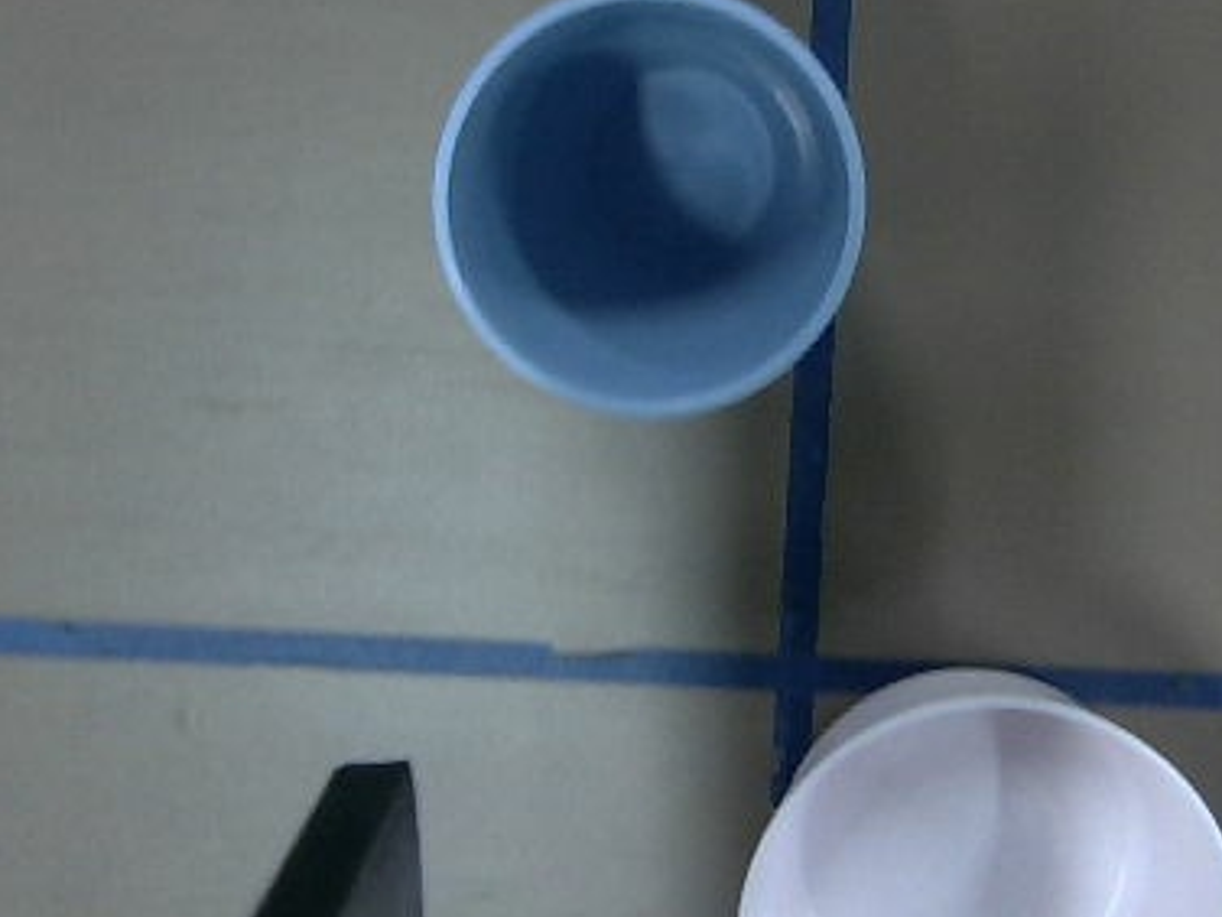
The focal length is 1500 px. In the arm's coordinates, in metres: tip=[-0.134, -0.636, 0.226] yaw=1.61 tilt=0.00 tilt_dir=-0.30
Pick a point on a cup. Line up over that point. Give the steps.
Cup: pixel (651, 160)
Going straight down, the gripper lands at: (799, 374)
Offset right in the picture ~ -0.037 m
Offset up in the picture ~ 0.055 m
Picture right, in the arm's axes = (cos(yaw), sin(yaw)) = (cos(1.61), sin(1.61)) = (-0.039, 0.999)
Picture up, in the arm's axes = (-sin(yaw), cos(yaw)) = (-0.999, -0.039)
Move = offset right * picture right + offset up * picture up = -0.037 * (-0.039, 0.999) + 0.055 * (-0.999, -0.039) = (-0.054, -0.039) m
Target = tip + move = (-0.134, -0.636) + (-0.054, -0.039) = (-0.188, -0.675) m
Distance to move = sqrt((-0.054)**2 + (-0.039)**2) = 0.067 m
Lined up already (within 0.02 m)? 0.067 >= 0.02, so no
